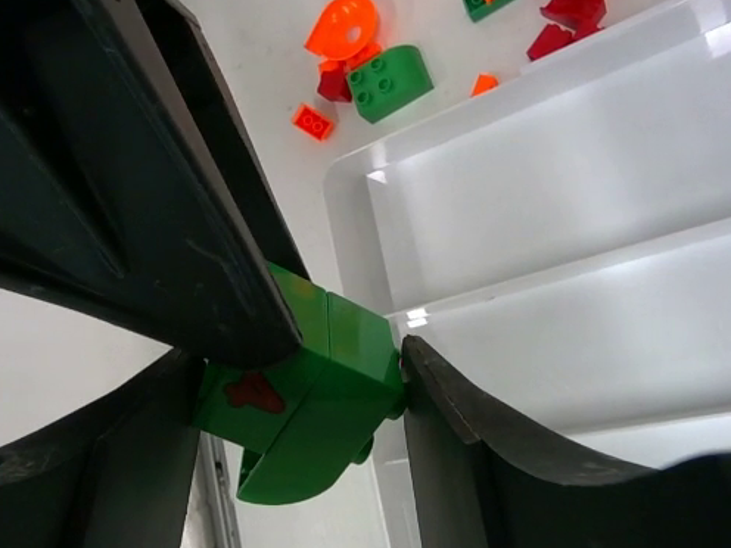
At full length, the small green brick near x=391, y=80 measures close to 0.050m.
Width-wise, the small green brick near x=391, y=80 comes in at 0.036m.
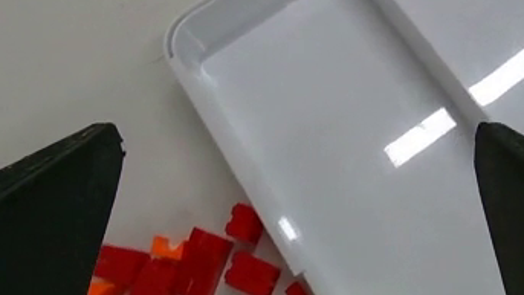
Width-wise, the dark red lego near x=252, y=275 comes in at 0.022m.
